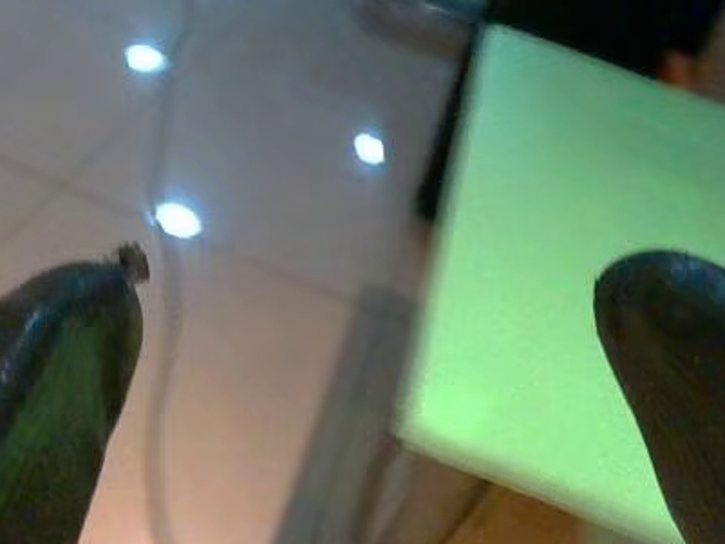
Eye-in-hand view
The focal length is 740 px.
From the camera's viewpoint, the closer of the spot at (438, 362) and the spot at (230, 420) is the spot at (438, 362).
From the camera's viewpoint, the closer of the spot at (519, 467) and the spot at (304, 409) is the spot at (519, 467).
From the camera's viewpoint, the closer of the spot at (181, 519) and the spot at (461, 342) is the spot at (461, 342).
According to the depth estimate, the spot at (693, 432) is 3 in from the camera.
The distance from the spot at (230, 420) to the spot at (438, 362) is 25 in.
